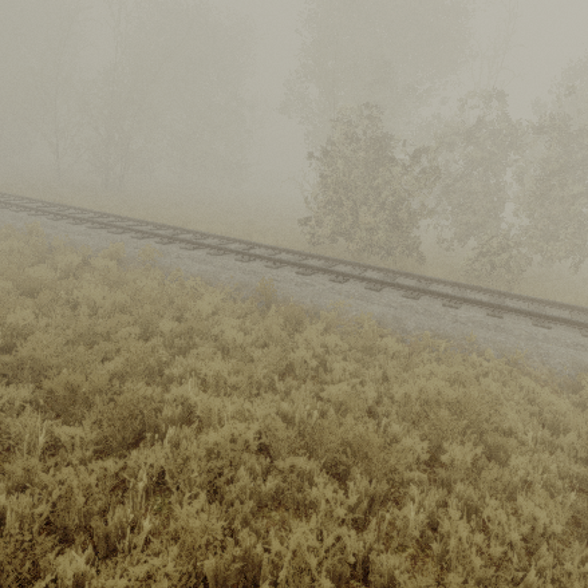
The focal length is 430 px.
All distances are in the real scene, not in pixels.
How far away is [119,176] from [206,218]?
12.6 m

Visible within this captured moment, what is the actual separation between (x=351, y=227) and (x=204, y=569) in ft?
46.2

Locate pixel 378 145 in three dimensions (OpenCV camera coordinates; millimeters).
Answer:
(3088, -5422, 14816)

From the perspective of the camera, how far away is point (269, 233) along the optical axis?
19644 millimetres

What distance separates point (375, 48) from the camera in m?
23.8

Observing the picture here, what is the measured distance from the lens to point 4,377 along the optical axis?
6785mm

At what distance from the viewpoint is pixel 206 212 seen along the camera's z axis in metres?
25.1

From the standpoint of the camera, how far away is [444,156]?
2596cm

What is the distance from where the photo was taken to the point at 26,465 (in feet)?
15.2

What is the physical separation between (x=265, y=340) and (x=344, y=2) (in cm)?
2228

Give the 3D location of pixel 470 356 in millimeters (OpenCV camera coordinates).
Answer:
(3335, 1153, 7880)

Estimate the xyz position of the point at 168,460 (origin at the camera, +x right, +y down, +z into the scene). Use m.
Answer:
(-1.22, 1.63, 4.66)

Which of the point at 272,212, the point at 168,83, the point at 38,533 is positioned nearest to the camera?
the point at 38,533

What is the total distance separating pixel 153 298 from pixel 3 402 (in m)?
4.38

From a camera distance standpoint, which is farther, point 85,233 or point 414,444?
point 85,233

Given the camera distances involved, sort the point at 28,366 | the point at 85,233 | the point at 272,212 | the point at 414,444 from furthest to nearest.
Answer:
the point at 272,212 → the point at 85,233 → the point at 28,366 → the point at 414,444

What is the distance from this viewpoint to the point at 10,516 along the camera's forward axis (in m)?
4.09

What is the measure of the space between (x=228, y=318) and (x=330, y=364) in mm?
2503

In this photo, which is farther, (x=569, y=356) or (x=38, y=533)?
(x=569, y=356)

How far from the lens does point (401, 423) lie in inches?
239

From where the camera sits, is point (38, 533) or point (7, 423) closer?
point (38, 533)

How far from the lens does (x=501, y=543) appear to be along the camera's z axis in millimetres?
4201

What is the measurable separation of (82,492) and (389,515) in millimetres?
2852
